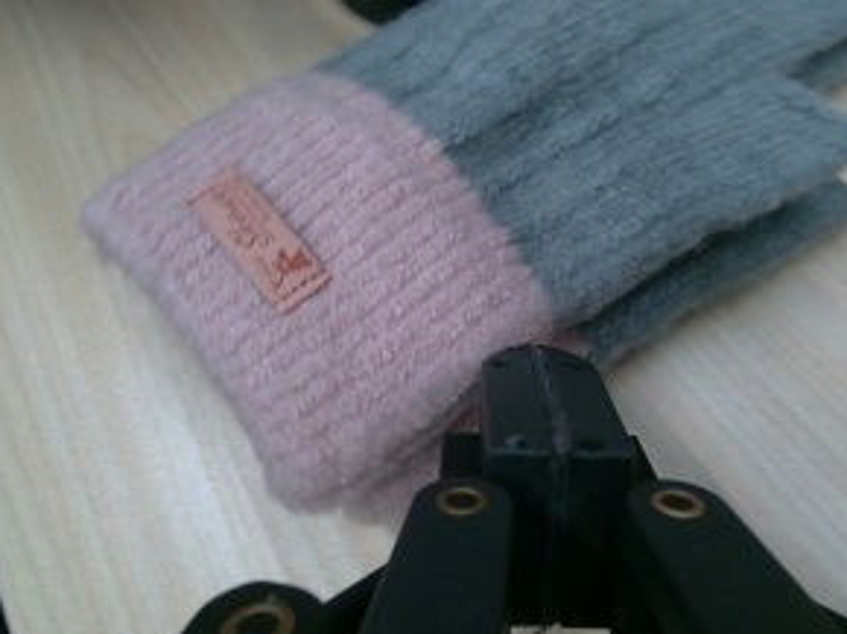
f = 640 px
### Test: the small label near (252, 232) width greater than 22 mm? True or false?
False

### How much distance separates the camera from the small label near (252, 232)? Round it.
About 0.11 m.

